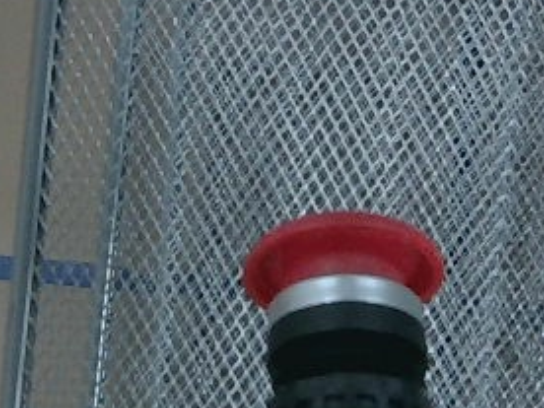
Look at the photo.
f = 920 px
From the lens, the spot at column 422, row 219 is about 0.360 m away.
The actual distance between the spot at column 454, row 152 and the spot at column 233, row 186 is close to 0.088 m.
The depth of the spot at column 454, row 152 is 0.360 m.
